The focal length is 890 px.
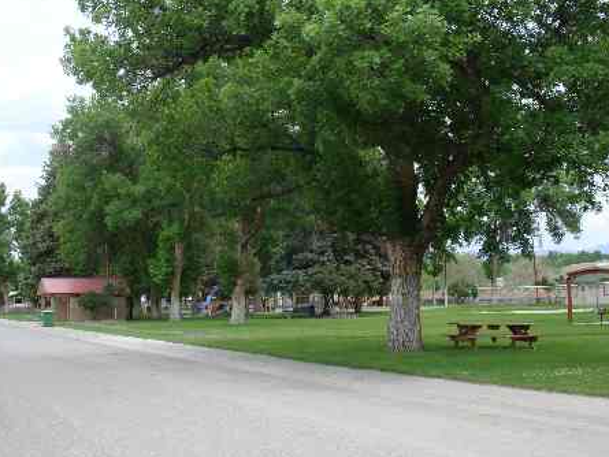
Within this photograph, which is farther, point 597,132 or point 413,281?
point 413,281

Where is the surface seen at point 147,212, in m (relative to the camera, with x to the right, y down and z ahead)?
(-11.57, -1.16, 65.47)

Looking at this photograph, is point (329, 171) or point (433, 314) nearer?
point (329, 171)

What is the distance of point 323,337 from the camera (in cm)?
3436

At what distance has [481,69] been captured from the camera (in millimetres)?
19966

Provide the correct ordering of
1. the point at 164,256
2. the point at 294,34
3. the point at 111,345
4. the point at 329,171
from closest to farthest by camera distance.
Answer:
the point at 294,34
the point at 329,171
the point at 111,345
the point at 164,256

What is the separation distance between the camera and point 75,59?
78.4 ft

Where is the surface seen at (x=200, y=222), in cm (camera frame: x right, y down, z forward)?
(-762, -45, 6529)

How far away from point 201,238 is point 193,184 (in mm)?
41595

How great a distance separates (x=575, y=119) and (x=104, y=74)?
40.4ft

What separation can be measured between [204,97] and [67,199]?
43.8 meters

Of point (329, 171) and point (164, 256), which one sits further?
point (164, 256)

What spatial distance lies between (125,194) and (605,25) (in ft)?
152

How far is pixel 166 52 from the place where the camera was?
23.7m

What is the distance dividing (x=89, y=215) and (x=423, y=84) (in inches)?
2009

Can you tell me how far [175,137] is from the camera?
81.7 feet

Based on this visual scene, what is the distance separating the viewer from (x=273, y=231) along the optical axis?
67496 millimetres

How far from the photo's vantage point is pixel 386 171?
24.4 meters

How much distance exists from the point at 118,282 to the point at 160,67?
51.1 meters

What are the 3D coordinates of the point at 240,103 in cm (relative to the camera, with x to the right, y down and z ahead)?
(-170, -330, 2346)

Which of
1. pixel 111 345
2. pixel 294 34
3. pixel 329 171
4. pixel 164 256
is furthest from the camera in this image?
pixel 164 256

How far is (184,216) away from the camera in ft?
205

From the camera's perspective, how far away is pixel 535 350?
23.9m
